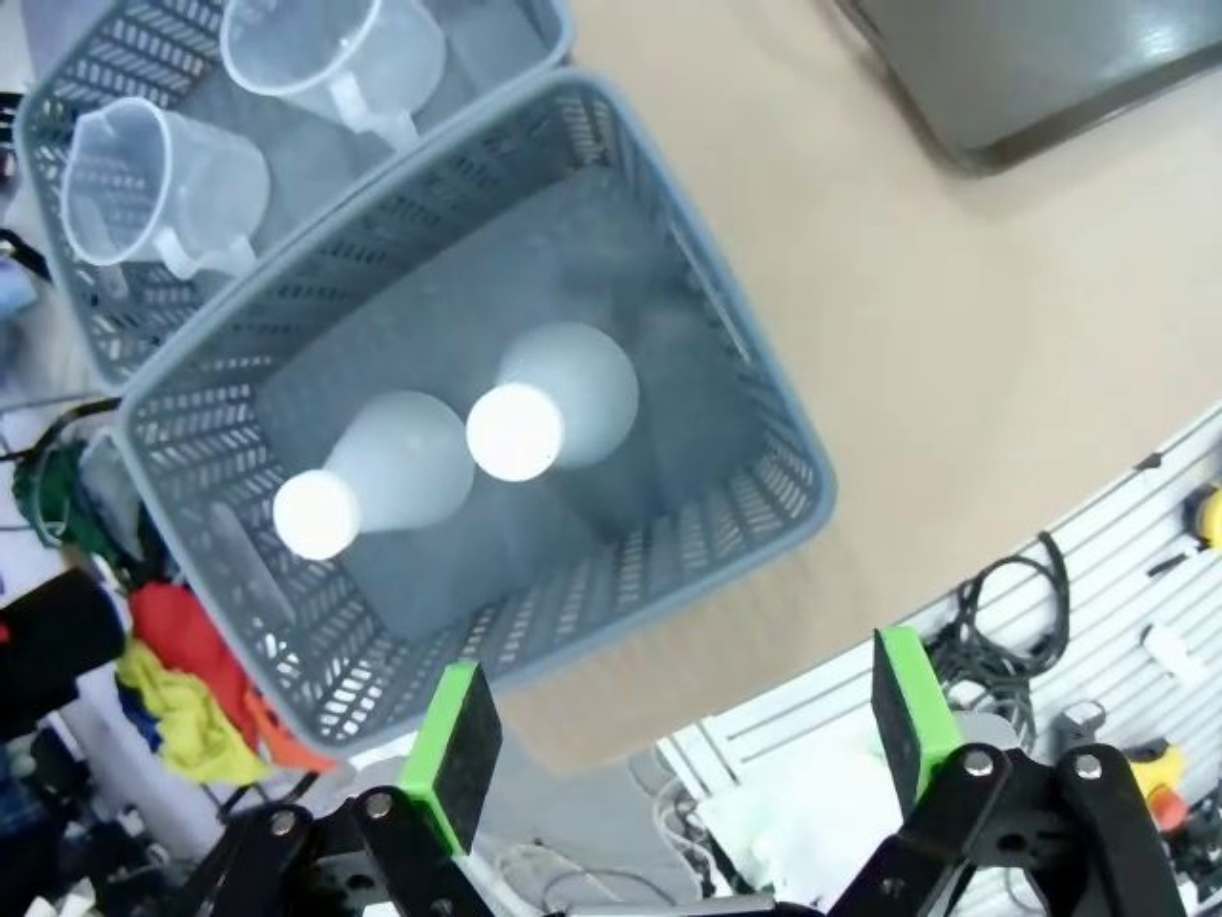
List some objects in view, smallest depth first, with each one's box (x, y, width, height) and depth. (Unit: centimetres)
clear plastic measuring cup: [220, 0, 227, 149]; 28.1 cm
white plastic bottle: [466, 323, 174, 158]; 31.8 cm
gray plastic basket: [15, 0, 558, 394]; 32.4 cm
white plastic bottle: [273, 392, 201, 168]; 32.9 cm
dark gray tray: [836, 0, 386, 174]; 34.1 cm
clear plastic measuring cup: [61, 97, 208, 182]; 35.0 cm
gray plastic basket: [116, 71, 718, 684]; 38.1 cm
black cable: [926, 531, 145, 220]; 53.6 cm
yellow cloth: [116, 638, 157, 147]; 123.8 cm
black cable: [0, 397, 120, 65]; 124.1 cm
red cloth: [130, 583, 128, 166]; 126.7 cm

